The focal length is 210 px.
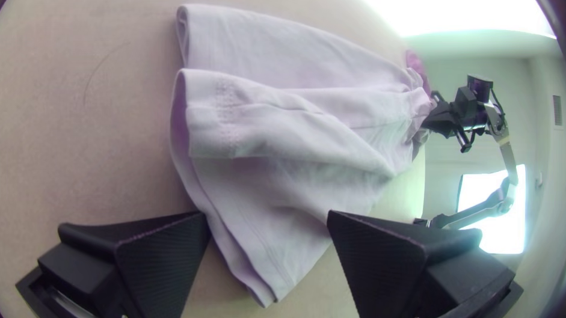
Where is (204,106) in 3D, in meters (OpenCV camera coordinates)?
(-0.027, -0.019, 0.068)

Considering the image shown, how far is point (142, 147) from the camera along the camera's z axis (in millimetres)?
85

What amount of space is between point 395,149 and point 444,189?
6.095 ft

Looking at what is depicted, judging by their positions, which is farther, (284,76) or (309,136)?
(284,76)

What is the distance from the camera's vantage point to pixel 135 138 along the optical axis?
3.26 inches

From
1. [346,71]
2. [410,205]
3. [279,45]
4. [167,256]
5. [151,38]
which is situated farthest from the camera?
[410,205]

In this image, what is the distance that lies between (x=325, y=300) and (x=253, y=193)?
20.0cm

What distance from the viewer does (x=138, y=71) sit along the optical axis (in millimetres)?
81

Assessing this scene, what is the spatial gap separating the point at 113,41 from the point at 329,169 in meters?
0.16

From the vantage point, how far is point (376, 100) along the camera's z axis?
0.682 ft

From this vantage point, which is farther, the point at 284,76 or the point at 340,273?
the point at 340,273

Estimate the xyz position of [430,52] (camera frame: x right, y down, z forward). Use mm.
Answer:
(1126, -801, 1117)

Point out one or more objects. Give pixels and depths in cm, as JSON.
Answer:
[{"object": "shirt", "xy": [279, 134], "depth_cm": 8.8}]

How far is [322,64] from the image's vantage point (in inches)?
6.87

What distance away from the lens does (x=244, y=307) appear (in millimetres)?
128

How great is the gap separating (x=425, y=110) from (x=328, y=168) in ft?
1.12

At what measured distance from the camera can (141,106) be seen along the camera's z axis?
0.275ft

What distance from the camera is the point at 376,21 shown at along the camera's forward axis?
34.3cm
